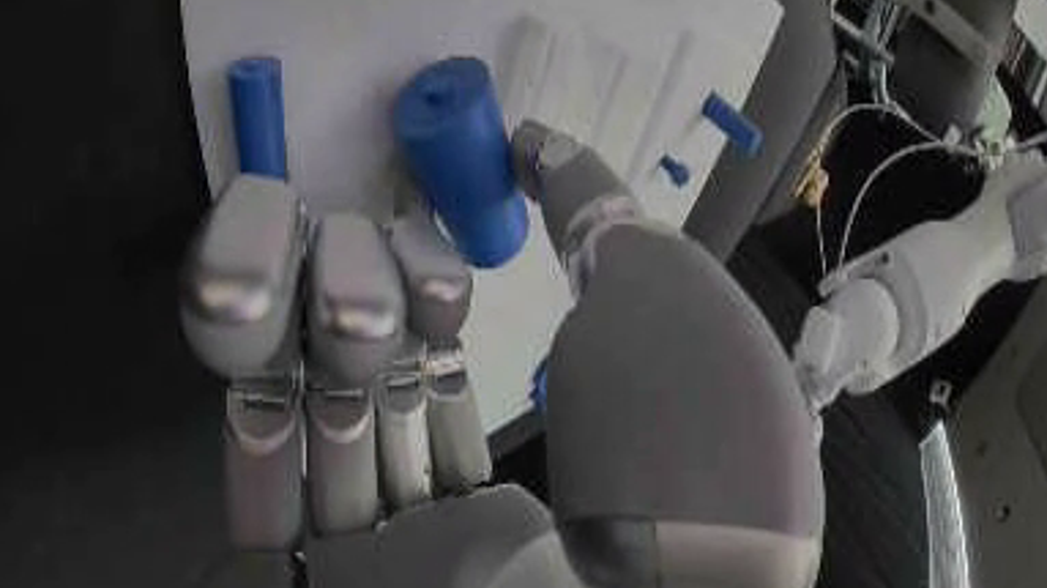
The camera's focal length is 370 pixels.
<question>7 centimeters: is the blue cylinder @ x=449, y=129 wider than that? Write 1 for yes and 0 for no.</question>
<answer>0</answer>
